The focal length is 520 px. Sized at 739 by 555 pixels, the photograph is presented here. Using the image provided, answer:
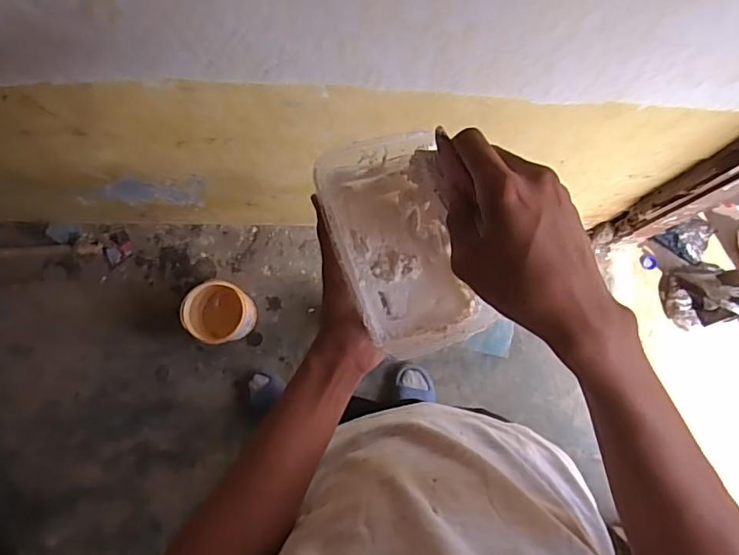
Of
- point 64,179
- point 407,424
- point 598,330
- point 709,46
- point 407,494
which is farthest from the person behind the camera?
point 64,179

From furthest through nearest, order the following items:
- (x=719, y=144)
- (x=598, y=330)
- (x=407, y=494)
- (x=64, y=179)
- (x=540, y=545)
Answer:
(x=64, y=179) > (x=719, y=144) > (x=407, y=494) > (x=540, y=545) > (x=598, y=330)

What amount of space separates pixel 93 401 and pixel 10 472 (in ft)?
0.99

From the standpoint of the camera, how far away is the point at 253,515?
386mm

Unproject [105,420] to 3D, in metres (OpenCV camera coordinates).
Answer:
(-0.716, 0.390, 1.450)

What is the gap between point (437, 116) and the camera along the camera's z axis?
812 mm

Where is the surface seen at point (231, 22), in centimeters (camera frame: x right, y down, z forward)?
(-15.7, -29.3, 60.0)

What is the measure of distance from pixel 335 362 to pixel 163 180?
35.48 inches

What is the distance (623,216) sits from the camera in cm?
128.6

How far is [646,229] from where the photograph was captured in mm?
1258

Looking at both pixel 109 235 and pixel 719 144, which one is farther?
pixel 109 235

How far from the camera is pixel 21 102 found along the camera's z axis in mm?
817

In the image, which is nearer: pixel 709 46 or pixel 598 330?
pixel 598 330

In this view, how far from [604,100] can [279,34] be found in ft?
1.55

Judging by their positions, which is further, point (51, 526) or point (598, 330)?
point (51, 526)

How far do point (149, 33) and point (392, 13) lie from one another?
29.6 centimetres

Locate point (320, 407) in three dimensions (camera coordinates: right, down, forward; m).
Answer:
(-0.039, 0.106, 0.423)

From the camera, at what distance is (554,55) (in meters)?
0.64

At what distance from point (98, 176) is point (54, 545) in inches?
39.97

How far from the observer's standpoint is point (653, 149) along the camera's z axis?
910 mm

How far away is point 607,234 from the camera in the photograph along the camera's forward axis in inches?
54.83

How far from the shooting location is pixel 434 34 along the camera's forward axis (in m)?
0.60

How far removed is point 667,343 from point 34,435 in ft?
5.91
